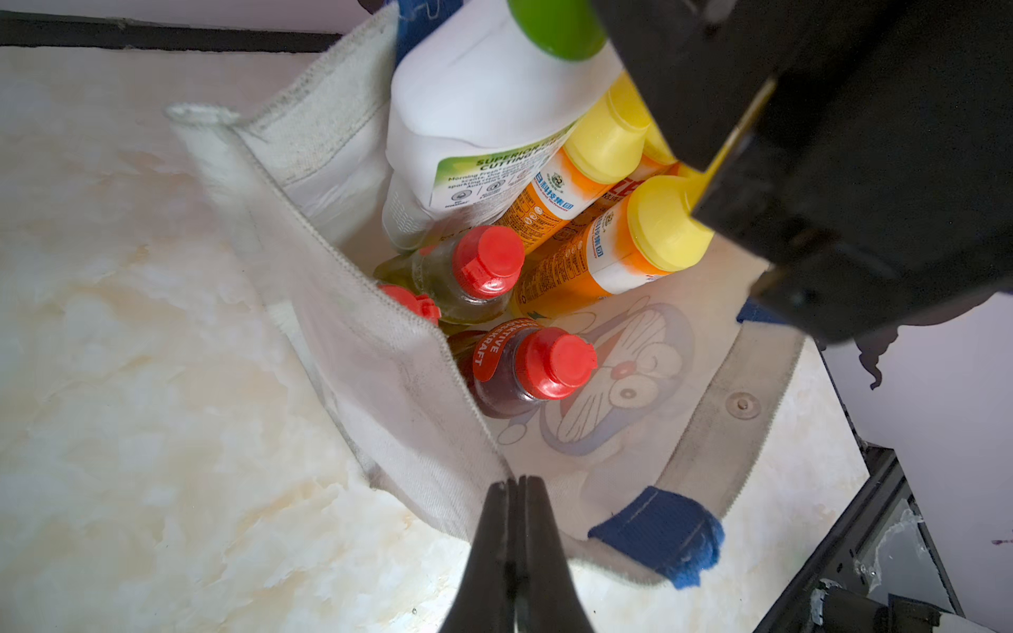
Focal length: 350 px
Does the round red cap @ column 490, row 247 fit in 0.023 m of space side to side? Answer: No
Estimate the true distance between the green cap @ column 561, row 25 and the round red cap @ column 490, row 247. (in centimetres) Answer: Roughly 8.8 cm in a straight line.
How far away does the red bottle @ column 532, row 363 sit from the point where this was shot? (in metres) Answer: The camera is 0.157 m from the red bottle @ column 532, row 363.
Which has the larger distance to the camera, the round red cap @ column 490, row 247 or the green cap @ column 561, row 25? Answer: The round red cap, it's more distant.
